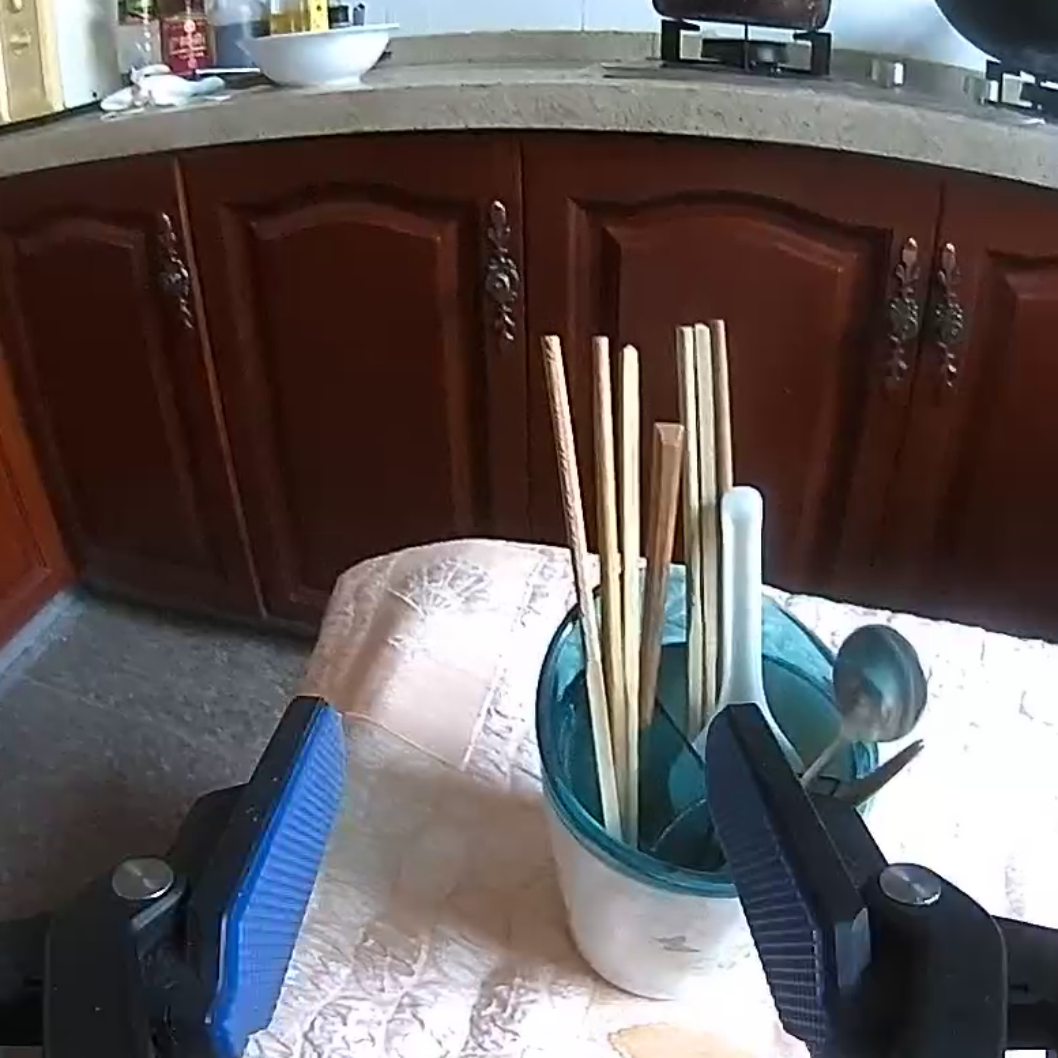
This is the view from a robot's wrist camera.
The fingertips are 9in off the table.
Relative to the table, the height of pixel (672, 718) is 3in.
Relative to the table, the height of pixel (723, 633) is 5in.
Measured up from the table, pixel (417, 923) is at 0in.
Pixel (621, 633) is 5in above the table.
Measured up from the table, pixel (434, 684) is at 1in.
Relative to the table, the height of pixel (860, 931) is 10in.
